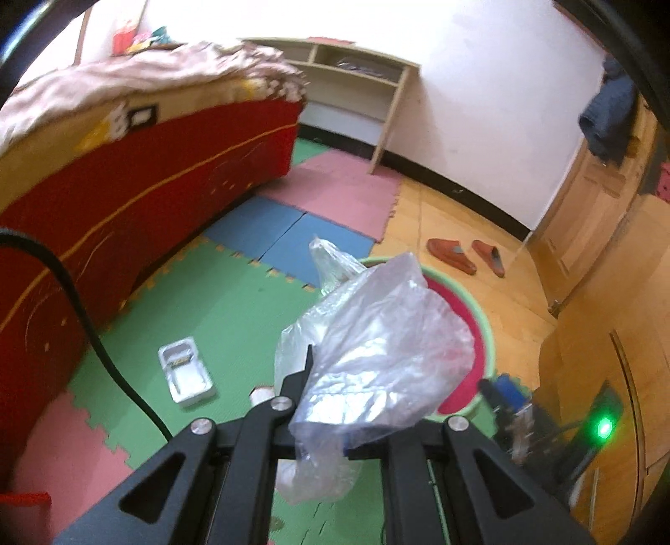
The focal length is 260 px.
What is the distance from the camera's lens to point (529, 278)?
1.134 metres

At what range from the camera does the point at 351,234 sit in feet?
2.891

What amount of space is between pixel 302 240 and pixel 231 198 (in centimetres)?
27.0

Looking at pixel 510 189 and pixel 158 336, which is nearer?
pixel 158 336

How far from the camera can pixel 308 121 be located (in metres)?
1.649

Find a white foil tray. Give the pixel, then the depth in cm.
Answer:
(186, 371), 41.9 cm

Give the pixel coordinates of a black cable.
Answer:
[84,319]

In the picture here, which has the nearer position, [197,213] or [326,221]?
[197,213]

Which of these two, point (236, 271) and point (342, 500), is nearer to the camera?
point (342, 500)

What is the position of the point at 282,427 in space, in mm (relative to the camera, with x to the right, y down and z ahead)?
(-13, 44, 72)

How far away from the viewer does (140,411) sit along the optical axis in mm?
333

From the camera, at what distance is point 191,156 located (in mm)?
488

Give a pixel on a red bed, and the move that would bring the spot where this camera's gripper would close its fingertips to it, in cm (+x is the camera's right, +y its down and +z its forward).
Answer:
[138,168], offset (-35.9, -26.4, 23.0)

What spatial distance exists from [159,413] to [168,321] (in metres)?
0.206

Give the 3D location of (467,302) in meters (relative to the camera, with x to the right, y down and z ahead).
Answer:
(0.218, 0.023, 0.347)

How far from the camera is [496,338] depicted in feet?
2.312

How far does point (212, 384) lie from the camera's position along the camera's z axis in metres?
0.420

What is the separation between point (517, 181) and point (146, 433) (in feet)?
7.400

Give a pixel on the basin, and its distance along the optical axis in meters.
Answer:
(486, 336), 0.307 meters

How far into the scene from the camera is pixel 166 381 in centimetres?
39.2

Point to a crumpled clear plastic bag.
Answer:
(377, 356)

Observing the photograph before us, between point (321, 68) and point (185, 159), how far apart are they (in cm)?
146.4
